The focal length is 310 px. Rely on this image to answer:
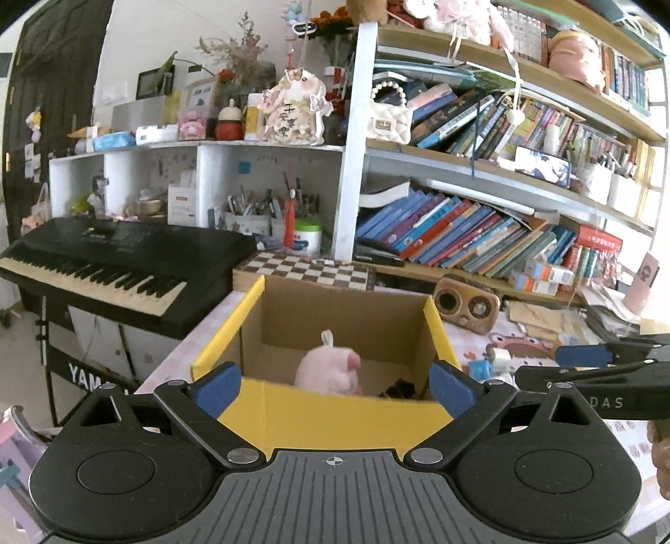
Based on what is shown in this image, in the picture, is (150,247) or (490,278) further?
(490,278)

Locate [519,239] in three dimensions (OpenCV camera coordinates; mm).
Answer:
(488, -130, 726)

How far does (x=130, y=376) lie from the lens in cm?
106.1

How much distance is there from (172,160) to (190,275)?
649 millimetres

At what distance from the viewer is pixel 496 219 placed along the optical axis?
0.717 metres

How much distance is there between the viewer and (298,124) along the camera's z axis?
1.971 ft

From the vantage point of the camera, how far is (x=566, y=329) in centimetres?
59.8

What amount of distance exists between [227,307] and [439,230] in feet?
1.748

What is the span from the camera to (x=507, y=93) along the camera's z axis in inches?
22.02

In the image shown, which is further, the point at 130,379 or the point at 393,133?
the point at 130,379

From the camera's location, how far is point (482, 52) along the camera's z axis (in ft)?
1.624

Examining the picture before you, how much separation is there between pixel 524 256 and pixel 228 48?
978 millimetres

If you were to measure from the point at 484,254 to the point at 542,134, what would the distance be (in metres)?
0.369

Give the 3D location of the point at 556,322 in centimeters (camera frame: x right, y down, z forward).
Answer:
(54.1, 8.3, 62.9)

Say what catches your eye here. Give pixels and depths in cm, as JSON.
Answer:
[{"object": "yellow box", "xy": [335, 414], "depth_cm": 23.5}]

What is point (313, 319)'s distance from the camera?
440 mm

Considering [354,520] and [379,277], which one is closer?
[354,520]

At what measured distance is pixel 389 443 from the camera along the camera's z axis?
0.808 ft
